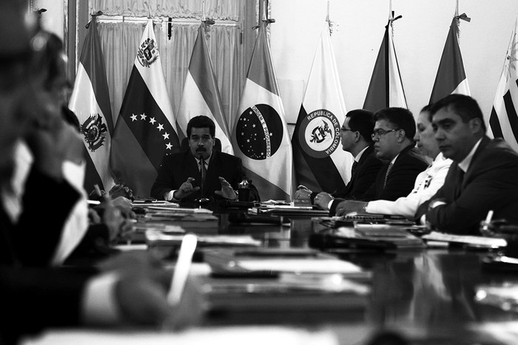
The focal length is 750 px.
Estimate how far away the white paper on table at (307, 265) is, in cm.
160.2
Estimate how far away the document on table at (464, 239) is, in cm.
262.1
